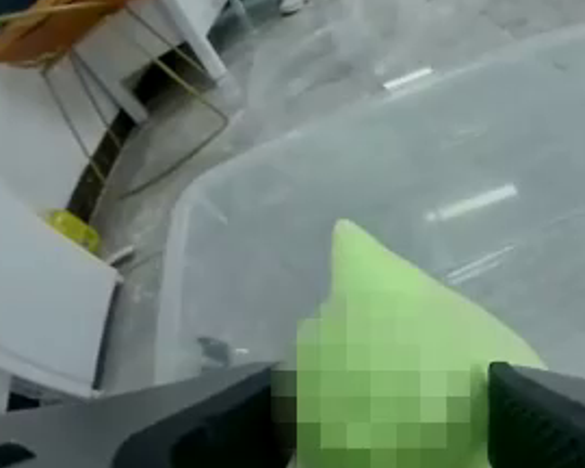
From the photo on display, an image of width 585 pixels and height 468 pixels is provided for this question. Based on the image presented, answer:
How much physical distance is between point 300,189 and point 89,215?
3.724 feet

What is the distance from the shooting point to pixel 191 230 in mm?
267

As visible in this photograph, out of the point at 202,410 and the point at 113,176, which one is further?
the point at 113,176

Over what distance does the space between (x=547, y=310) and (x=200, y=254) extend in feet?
1.252

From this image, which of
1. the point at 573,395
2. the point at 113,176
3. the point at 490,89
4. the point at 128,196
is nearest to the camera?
the point at 573,395

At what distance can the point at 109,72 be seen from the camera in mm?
1285

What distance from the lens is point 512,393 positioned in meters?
0.063

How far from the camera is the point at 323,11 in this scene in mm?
1337

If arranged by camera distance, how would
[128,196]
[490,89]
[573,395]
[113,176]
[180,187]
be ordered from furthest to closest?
[113,176] > [128,196] > [180,187] > [490,89] > [573,395]

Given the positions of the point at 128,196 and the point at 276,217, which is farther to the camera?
the point at 128,196

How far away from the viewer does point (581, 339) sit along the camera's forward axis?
0.282 meters

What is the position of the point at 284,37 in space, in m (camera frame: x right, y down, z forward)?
(-0.070, -0.830, 1.301)

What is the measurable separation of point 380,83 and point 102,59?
1.149 m

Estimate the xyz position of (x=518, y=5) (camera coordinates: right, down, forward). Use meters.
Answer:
(0.695, -0.761, 0.754)

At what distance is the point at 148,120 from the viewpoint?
4.716 ft

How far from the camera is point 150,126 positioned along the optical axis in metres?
1.370

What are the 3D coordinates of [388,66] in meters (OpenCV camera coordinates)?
(0.251, -0.475, 0.829)

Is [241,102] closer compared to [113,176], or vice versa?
[241,102]

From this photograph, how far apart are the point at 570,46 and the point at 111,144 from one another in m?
1.536

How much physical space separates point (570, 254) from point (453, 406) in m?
0.401

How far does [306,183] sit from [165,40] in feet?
4.177

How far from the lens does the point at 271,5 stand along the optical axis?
178.5 centimetres

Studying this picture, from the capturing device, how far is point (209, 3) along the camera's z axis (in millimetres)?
1392
